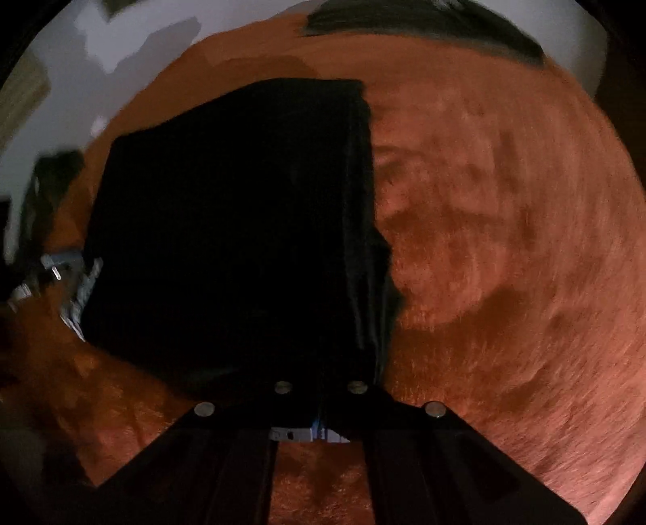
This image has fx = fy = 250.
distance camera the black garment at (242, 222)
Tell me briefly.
Roughly 131 millimetres from the viewpoint.

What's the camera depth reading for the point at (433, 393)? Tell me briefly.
112 millimetres or so.

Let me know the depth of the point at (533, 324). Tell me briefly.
Approximately 110 millimetres.

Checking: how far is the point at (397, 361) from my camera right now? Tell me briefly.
The point at (397, 361) sits about 115 millimetres away.

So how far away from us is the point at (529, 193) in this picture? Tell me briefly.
Looks like 139 millimetres.

